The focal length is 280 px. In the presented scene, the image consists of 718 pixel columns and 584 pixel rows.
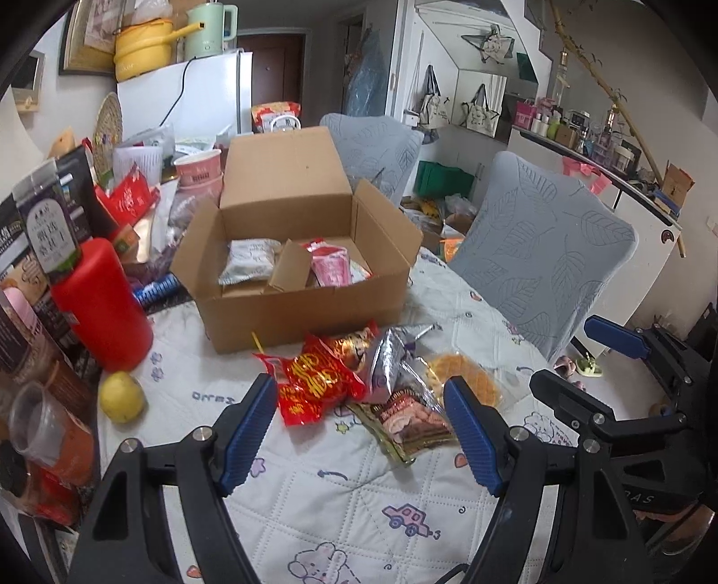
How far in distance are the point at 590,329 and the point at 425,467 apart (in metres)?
0.186

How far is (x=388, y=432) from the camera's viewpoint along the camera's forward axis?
0.688 ft

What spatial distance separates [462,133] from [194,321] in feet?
7.828

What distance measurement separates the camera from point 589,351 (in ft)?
3.915

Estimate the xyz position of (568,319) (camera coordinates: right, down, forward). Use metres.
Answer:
(0.500, 0.036, 0.513)

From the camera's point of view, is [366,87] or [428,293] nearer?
[428,293]

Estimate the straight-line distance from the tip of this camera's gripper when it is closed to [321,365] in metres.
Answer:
0.149

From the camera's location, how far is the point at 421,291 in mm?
404

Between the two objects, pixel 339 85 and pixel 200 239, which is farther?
pixel 339 85

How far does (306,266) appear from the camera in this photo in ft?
1.212

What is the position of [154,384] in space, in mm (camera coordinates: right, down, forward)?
(-240, 95, 250)

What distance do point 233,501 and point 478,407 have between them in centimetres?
22.6

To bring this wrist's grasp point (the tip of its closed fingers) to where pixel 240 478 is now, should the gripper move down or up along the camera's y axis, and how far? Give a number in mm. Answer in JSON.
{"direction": "down", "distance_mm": 20}

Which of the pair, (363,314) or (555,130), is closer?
(363,314)

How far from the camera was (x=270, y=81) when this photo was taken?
2.617 meters

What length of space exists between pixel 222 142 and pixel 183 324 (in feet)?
1.343

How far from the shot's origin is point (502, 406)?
26.8 cm

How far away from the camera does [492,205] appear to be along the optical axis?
2.106 feet

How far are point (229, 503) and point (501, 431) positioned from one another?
0.234 meters

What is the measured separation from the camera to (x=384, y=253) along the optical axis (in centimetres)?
36.7

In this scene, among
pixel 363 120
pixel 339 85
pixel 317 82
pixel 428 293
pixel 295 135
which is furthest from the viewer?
pixel 317 82

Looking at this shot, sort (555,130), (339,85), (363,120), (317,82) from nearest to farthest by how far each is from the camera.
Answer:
(363,120), (555,130), (339,85), (317,82)

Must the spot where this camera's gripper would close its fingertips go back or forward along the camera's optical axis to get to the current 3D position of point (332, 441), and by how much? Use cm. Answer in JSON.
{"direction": "forward", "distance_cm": 10.5}

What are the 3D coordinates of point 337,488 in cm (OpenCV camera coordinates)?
(-1.7, 16.1, 20.1)

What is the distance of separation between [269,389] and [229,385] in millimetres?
199

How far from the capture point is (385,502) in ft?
0.643

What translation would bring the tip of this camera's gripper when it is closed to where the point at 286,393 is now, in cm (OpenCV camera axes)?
(-6.6, 4.8, 11.0)
